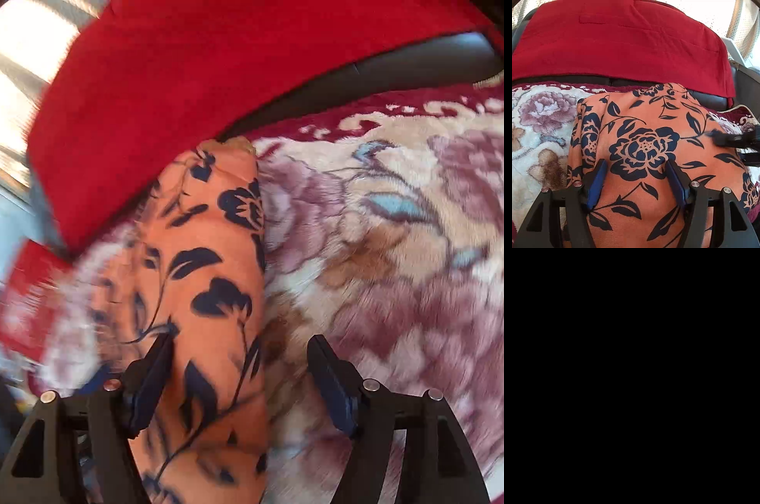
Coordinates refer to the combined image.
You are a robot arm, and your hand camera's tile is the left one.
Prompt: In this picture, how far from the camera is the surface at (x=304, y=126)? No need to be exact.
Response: About 25 centimetres.

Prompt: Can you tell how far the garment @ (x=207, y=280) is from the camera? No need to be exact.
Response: 12 centimetres or so.

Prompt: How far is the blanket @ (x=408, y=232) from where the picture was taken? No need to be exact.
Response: Estimated at 13 centimetres.

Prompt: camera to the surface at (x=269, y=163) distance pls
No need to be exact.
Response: It's 24 centimetres away.

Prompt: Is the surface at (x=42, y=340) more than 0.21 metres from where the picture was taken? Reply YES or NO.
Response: YES

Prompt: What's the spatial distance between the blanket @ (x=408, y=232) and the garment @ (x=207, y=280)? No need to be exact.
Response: Roughly 12 centimetres in a straight line.

